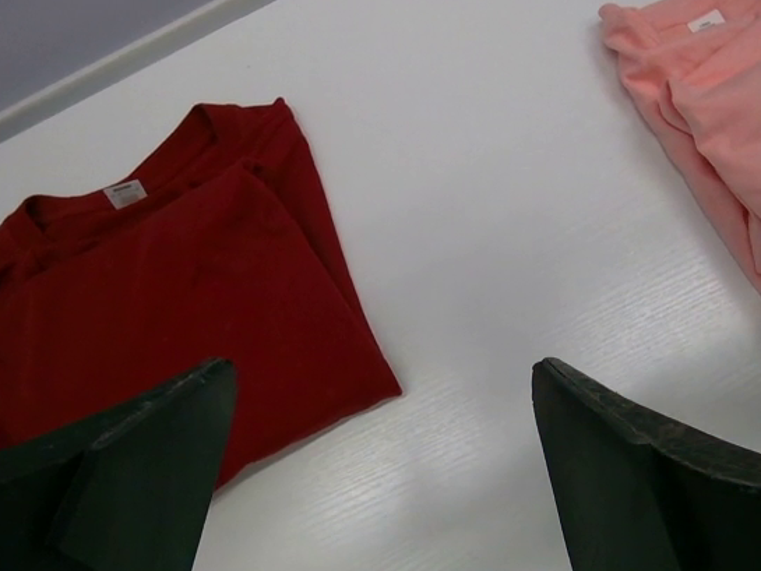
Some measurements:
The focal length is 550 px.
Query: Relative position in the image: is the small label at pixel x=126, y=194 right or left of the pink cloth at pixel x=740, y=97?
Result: left
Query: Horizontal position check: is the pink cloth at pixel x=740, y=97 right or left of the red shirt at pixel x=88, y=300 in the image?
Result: right
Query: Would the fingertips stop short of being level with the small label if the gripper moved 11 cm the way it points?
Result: yes
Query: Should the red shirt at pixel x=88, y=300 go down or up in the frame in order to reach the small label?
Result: up
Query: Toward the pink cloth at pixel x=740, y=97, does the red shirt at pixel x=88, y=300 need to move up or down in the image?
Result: up
